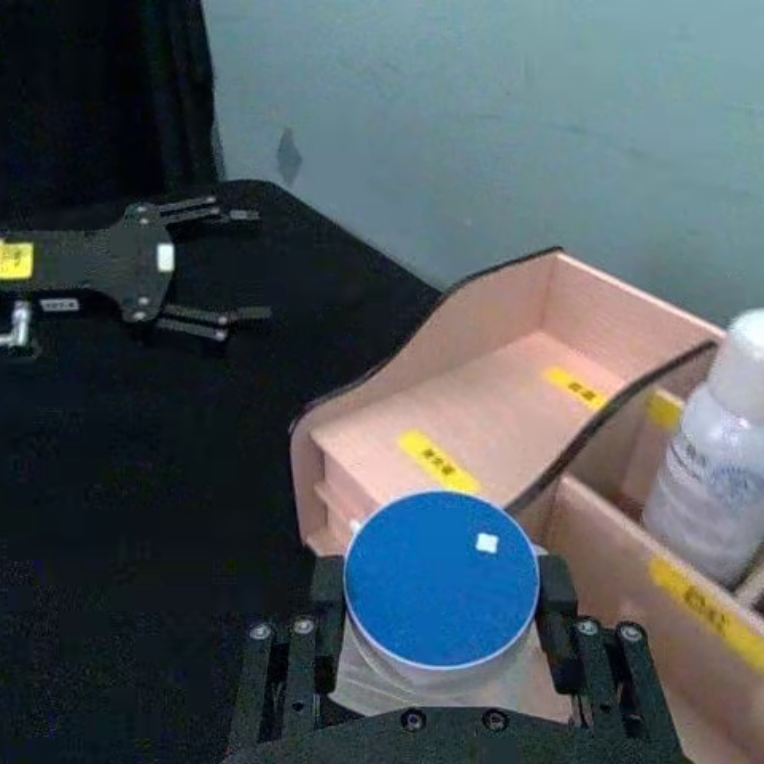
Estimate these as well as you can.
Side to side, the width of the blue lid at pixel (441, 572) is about 1.8 inches.
